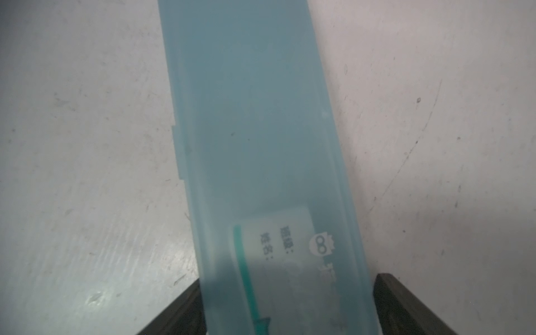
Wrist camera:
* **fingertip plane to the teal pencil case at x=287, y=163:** 0.027 m
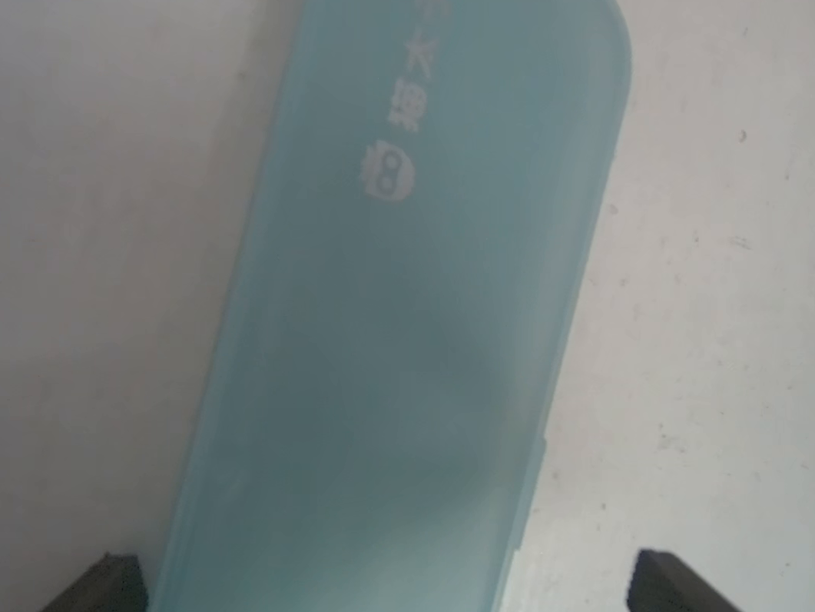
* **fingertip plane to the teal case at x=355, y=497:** 0.017 m
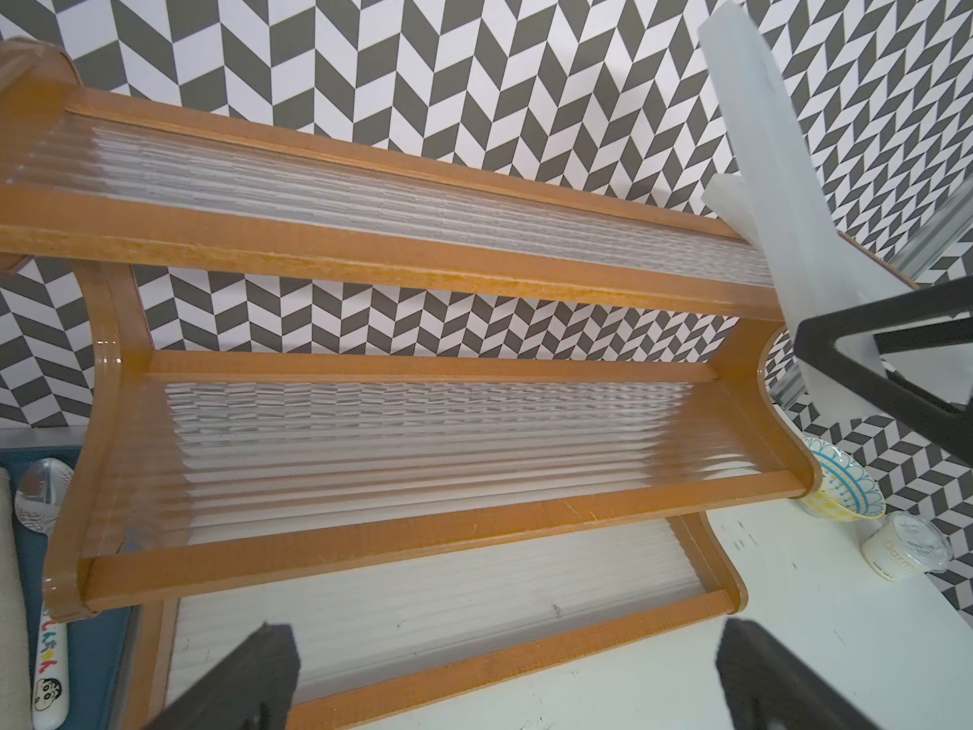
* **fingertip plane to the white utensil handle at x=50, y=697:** 0.094 m
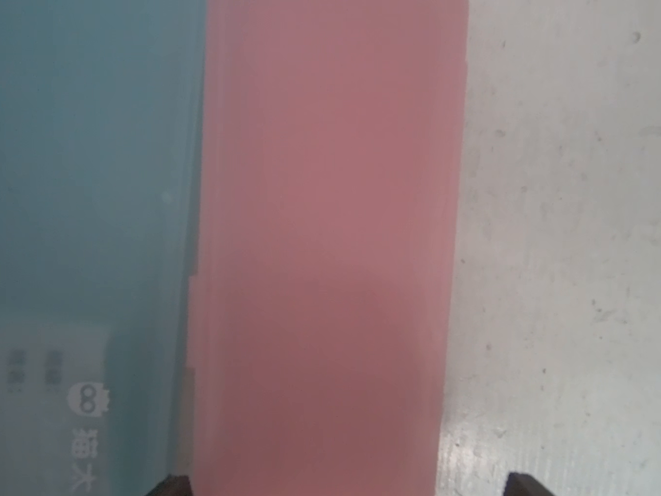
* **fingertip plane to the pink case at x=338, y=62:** 0.065 m
